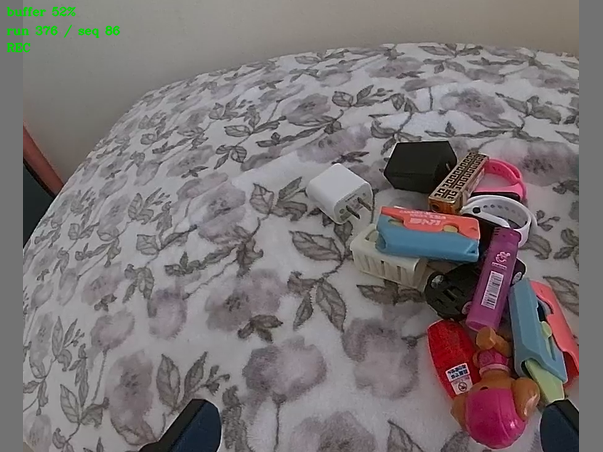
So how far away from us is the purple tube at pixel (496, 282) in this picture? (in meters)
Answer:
0.20m
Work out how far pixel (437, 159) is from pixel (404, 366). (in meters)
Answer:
0.17m
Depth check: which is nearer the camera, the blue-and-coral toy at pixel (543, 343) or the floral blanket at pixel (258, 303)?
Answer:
The blue-and-coral toy
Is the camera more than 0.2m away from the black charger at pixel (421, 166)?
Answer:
Yep
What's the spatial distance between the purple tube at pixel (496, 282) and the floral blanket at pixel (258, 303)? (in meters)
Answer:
0.18m
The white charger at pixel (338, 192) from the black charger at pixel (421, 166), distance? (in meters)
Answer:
0.07m
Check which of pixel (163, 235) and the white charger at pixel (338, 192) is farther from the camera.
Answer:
Pixel (163, 235)
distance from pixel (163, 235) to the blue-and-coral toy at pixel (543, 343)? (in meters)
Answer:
0.37m
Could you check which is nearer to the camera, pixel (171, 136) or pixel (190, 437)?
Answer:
Pixel (190, 437)
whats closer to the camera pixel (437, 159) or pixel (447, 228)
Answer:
Pixel (447, 228)
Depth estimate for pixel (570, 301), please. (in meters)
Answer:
0.21m
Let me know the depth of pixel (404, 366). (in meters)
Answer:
0.23m
